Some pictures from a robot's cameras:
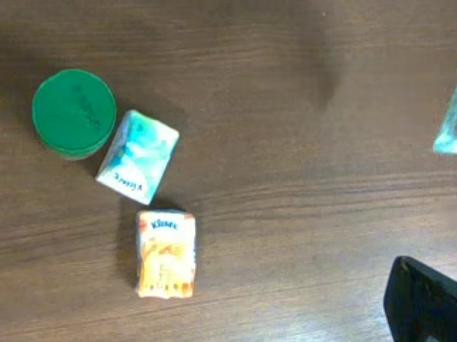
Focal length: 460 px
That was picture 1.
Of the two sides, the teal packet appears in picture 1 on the left.
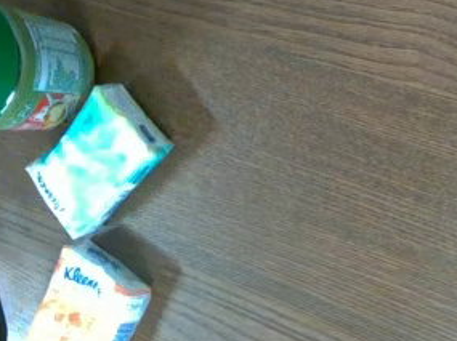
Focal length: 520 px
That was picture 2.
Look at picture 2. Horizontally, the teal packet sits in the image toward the left.
